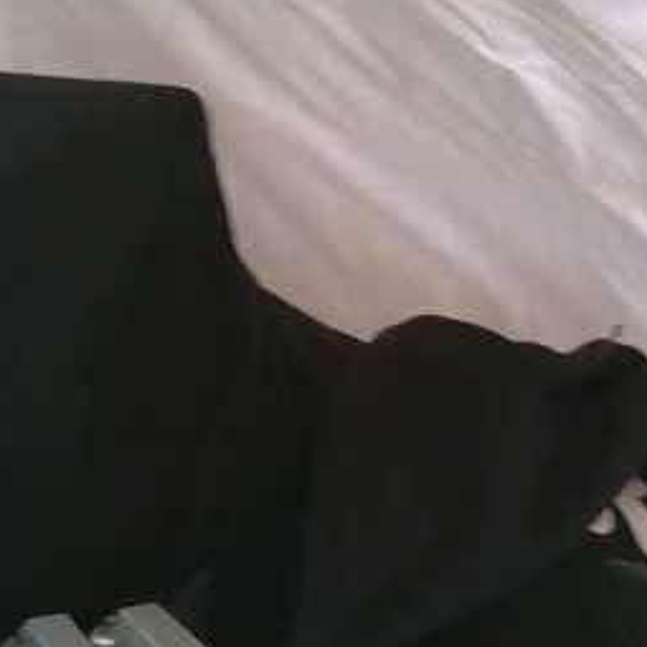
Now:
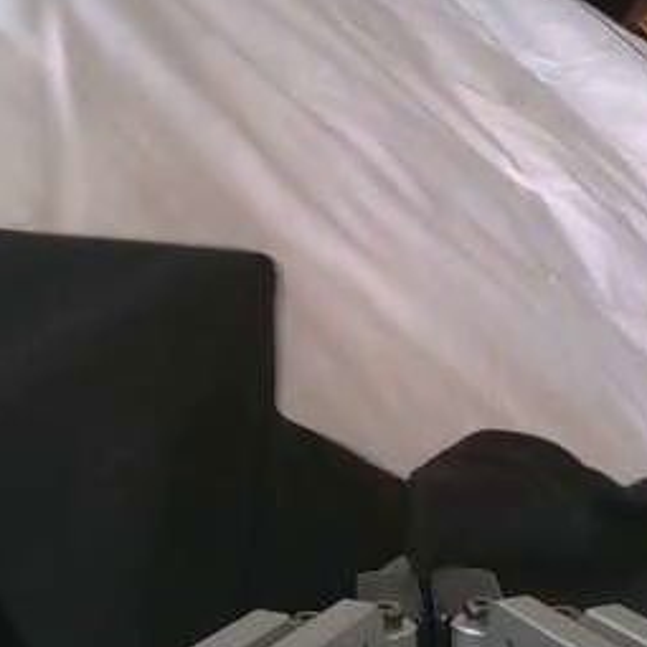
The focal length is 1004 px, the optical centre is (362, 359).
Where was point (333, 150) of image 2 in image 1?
[290, 21]
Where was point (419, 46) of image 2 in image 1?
out of view
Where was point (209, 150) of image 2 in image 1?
[151, 16]
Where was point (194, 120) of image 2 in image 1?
out of view
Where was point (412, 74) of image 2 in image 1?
out of view
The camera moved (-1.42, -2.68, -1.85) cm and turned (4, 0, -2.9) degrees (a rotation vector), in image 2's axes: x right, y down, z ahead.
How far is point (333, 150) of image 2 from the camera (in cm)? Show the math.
In image 1: (290, 21)
Lens distortion: small
Without the rotation = (290, 21) rotated by (-4, 0, 2.9) degrees = (307, 94)
Shift in y = 94 - 150 = -56 px
Pixels from centre = 94 - 359 = -265 px
Depth = (focal length * move down - pixels from centre * move ahead) / shift = (1004 * (-2.68) - (-265) * (-1.85)) / (-56) = (-2690.72 - 490.25) / (-56) = -3180.97 / (-56) = 56.8 cm
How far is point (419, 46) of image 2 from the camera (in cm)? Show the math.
In image 1: out of view, so can't triangulate
Depth by eye ≈ 90.9 cm
